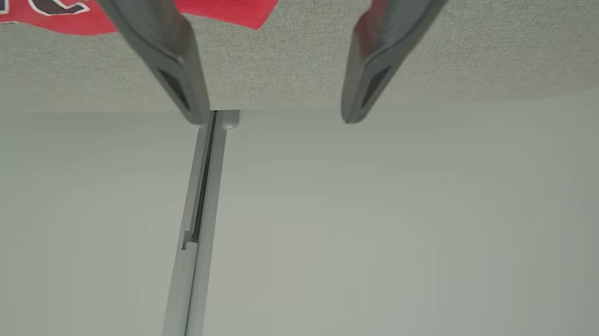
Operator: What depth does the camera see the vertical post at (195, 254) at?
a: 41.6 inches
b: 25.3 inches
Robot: b
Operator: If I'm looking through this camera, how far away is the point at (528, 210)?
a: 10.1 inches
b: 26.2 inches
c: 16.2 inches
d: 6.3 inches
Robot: b
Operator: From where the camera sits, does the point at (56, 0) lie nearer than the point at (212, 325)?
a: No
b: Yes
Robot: b
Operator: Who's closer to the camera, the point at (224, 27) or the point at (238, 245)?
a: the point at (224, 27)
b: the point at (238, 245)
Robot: a
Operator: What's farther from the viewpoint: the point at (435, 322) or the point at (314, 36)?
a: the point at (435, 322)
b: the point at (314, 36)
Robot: a
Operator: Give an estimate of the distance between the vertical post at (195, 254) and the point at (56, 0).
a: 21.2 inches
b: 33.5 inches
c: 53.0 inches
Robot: a
